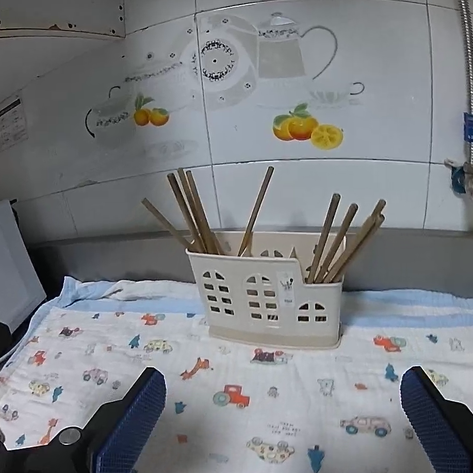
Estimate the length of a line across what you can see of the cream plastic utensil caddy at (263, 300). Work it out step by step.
True size ≈ 15.4 cm
Edges: (263, 344), (265, 232)
Apparent size = √((265 − 263)² + (344 − 232)²) = 112 px
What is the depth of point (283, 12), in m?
0.318
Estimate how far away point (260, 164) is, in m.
0.453
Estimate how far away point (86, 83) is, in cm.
39.0
